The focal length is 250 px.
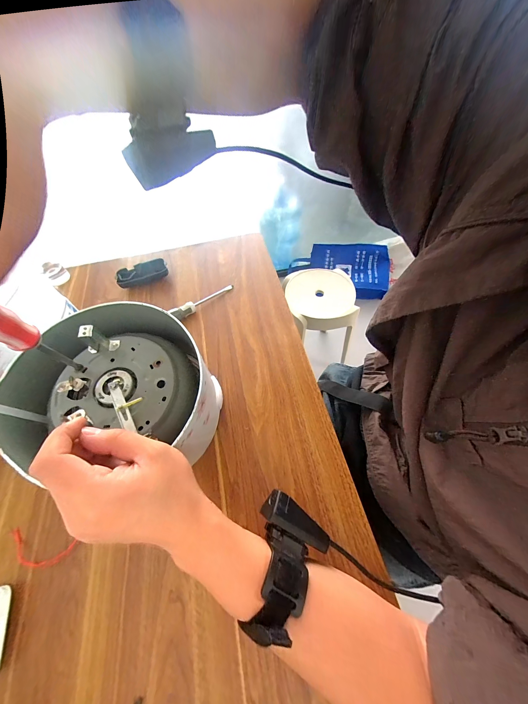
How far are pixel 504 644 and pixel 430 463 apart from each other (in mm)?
115

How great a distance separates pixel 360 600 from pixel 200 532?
0.520ft

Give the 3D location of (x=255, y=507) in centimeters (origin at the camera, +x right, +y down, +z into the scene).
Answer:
(-1.1, 20.2, 32.1)

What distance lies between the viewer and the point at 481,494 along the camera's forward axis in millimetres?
201

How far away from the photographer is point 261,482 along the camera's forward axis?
1.109 ft

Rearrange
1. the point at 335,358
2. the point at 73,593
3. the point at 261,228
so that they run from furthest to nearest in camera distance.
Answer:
the point at 261,228 > the point at 335,358 > the point at 73,593

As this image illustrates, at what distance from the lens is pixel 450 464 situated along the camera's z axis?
0.227 m

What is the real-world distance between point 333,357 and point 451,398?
1047mm

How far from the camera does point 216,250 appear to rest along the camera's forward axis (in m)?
0.626

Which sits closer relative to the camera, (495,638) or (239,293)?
(495,638)

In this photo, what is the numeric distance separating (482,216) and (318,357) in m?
1.124

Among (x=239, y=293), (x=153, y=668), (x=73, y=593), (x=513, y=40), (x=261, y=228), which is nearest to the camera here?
(x=513, y=40)

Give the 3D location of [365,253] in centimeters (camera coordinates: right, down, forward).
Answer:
(60.0, -58.7, 146.9)

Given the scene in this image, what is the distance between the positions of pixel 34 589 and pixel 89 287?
1.724 feet

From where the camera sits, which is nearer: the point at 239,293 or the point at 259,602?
the point at 259,602

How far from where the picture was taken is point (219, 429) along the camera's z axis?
0.377m

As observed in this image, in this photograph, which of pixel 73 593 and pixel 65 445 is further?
pixel 73 593

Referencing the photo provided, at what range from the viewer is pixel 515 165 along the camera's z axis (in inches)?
8.91

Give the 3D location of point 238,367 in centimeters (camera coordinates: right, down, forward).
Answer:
(-4.4, 2.8, 43.7)

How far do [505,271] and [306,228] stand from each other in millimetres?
1498

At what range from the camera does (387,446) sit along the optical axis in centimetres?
36.9

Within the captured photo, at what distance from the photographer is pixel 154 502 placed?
18.7 cm

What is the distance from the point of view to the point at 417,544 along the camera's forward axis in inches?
14.01
